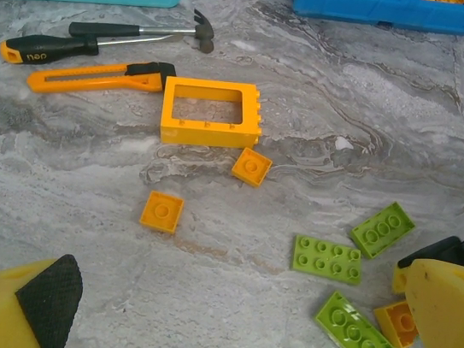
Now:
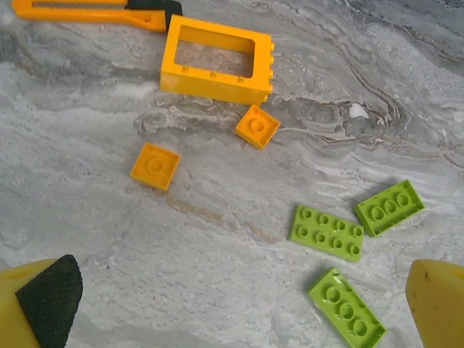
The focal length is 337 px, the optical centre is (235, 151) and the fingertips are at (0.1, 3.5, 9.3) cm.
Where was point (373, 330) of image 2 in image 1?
out of view
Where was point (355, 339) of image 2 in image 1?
out of view
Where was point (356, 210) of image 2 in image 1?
[352, 235]
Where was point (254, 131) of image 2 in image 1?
[249, 171]
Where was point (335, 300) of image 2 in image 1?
[341, 323]
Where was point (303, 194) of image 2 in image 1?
[300, 225]
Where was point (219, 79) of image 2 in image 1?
[213, 128]
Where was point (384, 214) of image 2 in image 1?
[378, 236]
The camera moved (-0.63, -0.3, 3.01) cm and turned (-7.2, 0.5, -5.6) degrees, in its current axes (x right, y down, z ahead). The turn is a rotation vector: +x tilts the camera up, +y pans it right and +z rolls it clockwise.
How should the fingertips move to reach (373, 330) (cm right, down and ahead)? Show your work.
Same point in image 1: out of view, so can't triangulate
Depth by eye ≈ 26.8 cm
Right of the camera ≈ 11.2 cm
Down from the camera ≈ 14.4 cm
Offset = (right, down, depth) - fingertips = (11.2, 14.4, 26.8) - (0.1, 3.5, 9.3) = (11.1, 10.9, 17.5) cm
Between the fingers? no
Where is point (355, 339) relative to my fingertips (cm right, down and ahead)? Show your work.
Same point in image 1: out of view, so can't triangulate
Depth by eye ≈ 26.4 cm
Right of the camera ≈ 9.6 cm
Down from the camera ≈ 14.9 cm
Offset = (right, down, depth) - fingertips = (9.6, 14.9, 26.4) - (0.1, 3.5, 9.3) = (9.5, 11.4, 17.1) cm
Between the fingers? no
